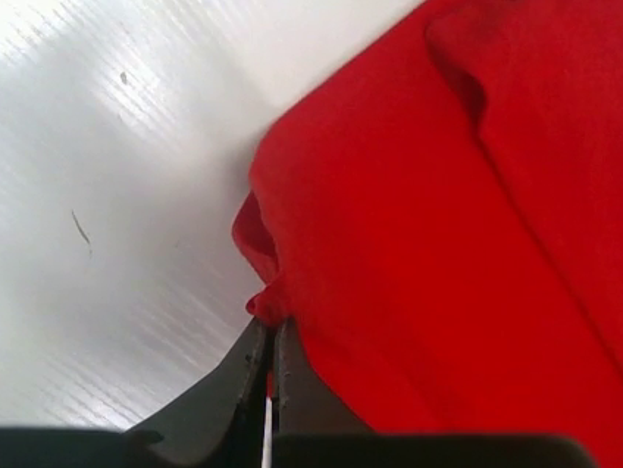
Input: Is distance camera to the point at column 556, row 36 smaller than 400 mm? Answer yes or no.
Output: yes
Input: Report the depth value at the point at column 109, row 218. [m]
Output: about 0.218 m
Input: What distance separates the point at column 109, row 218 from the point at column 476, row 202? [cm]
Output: about 16.1 cm
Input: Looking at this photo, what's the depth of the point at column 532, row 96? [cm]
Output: about 26.3 cm
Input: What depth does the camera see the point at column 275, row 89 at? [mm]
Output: about 232 mm
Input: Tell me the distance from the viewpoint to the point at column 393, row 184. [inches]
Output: about 9.7 in
